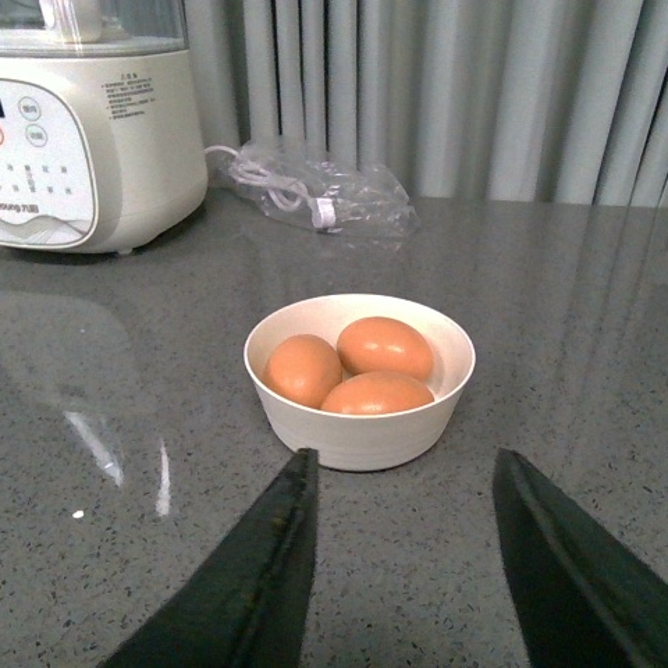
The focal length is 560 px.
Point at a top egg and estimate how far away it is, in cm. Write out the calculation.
Position in the image: (373, 344)
Opposite edges: (337, 341), (431, 352)
Size in the image = sqrt((431 - 337)^2 + (352 - 341)^2) = 95 px
Physical size: about 5.3 cm
Distance = focal length * physical size / size in the image = 560 * 5.3 / 95 = 31.2 cm
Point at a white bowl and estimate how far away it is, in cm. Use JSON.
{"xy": [352, 441], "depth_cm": 25.0}
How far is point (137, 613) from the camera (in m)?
0.210
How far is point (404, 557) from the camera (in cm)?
23.3
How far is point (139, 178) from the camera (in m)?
0.467
